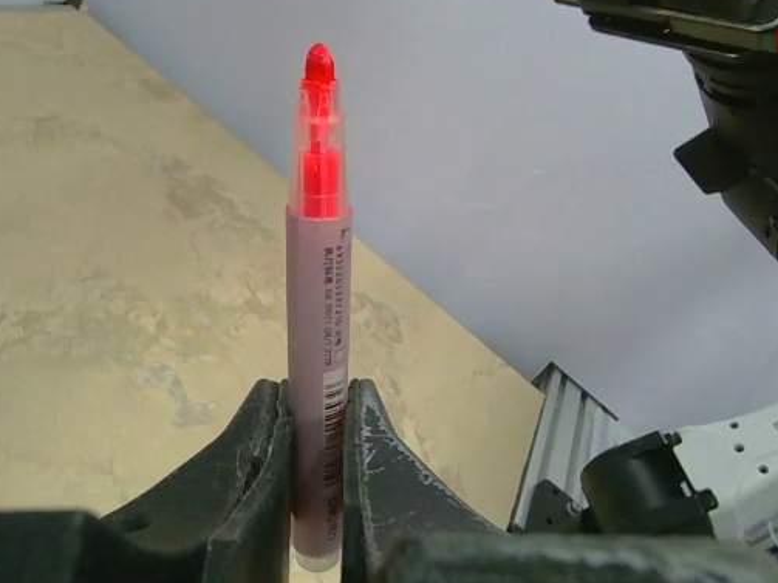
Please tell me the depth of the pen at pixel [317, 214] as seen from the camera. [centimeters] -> It's about 10.5 cm away.
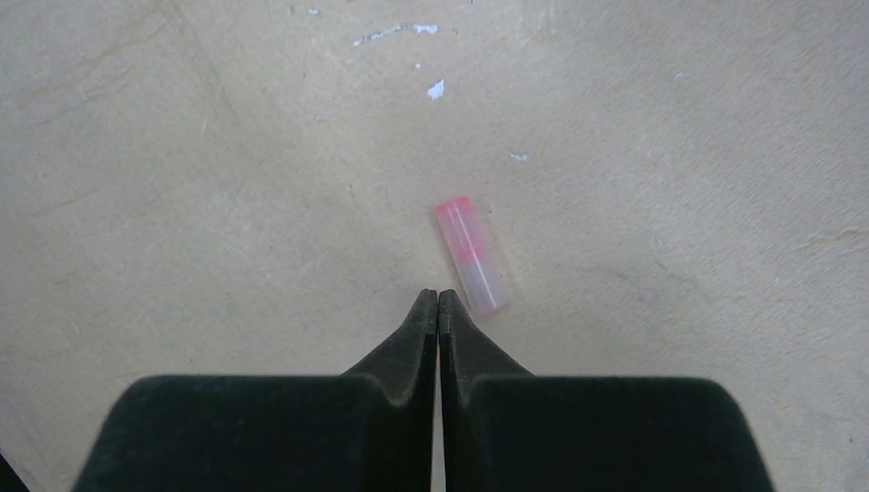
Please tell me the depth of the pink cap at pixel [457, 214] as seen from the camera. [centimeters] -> It's about 15.6 cm away.
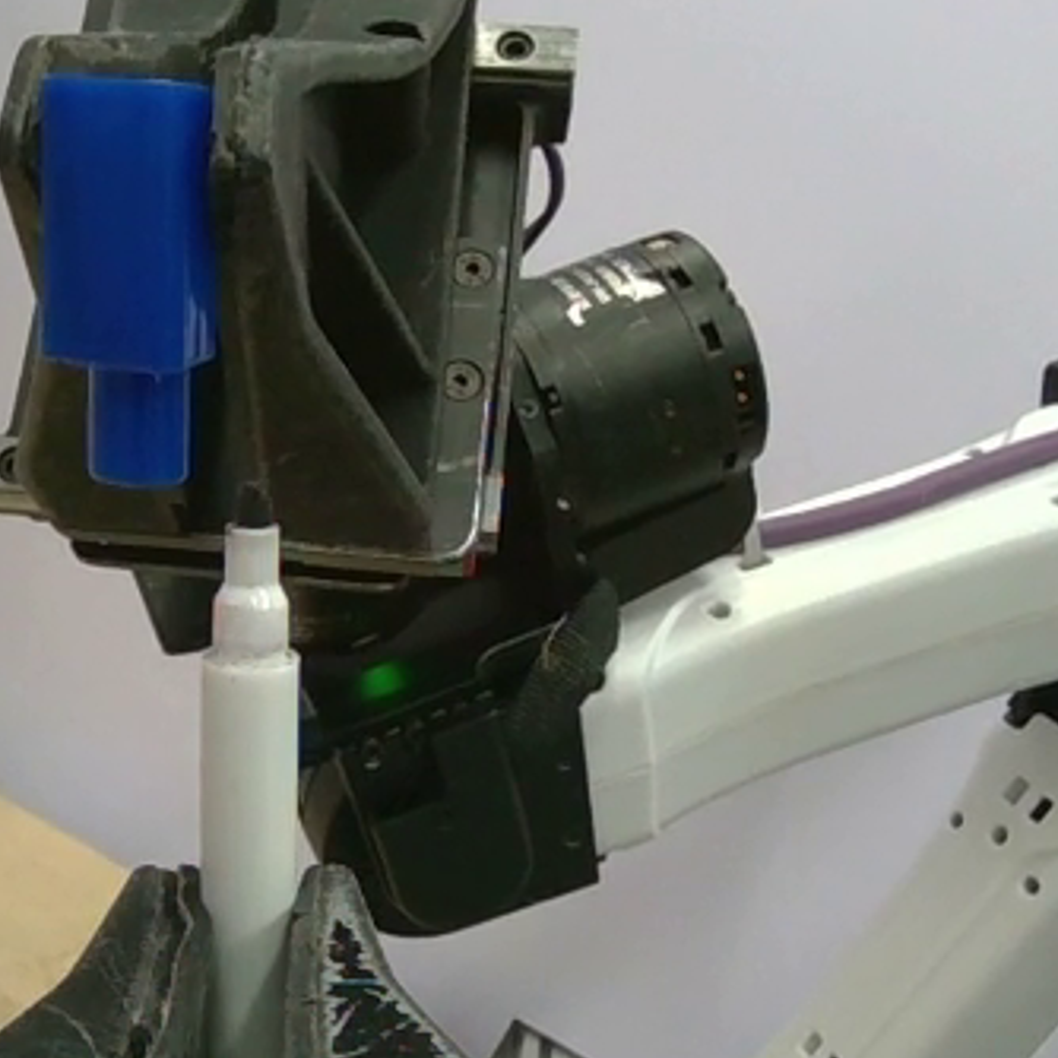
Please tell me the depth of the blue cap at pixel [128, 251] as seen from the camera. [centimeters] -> It's about 11.0 cm away.
